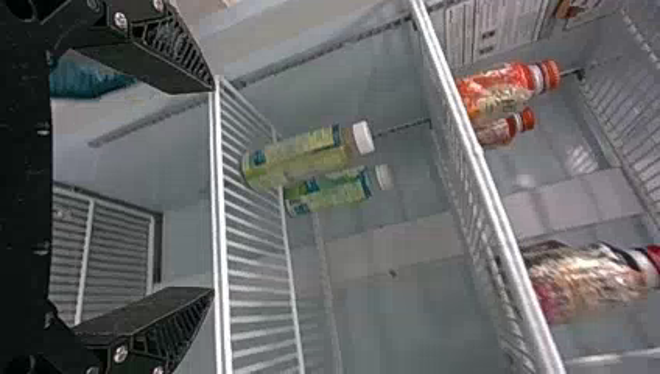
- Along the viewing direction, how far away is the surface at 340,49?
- 18.9 in
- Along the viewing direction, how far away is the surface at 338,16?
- 16.9 in
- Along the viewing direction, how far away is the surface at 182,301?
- 5.7 in
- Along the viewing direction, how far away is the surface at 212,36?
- 16.8 in
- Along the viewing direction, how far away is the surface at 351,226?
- 27.8 in
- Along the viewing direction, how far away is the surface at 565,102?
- 25.7 in
